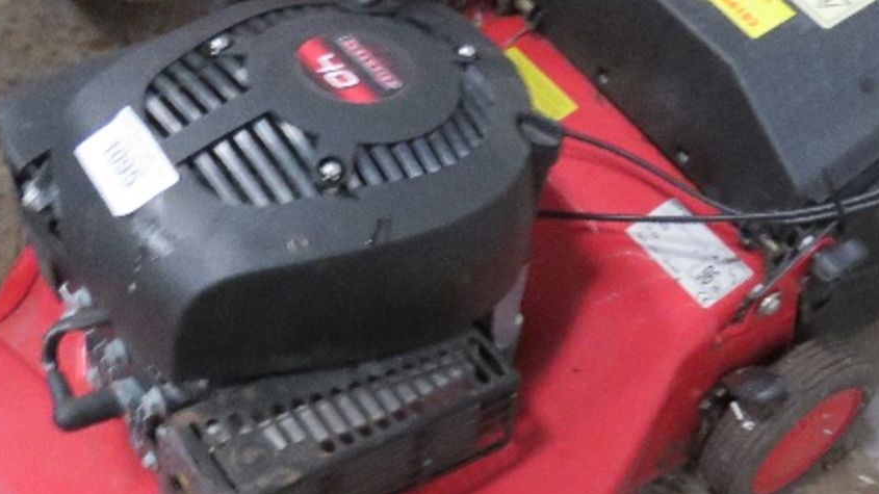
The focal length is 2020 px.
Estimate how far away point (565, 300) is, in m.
1.292
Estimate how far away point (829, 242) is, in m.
1.282
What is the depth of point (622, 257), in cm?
130.3
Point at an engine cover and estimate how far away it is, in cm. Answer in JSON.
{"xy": [284, 186], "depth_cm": 103.6}
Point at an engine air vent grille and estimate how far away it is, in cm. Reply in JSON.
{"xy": [328, 446], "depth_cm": 106.8}
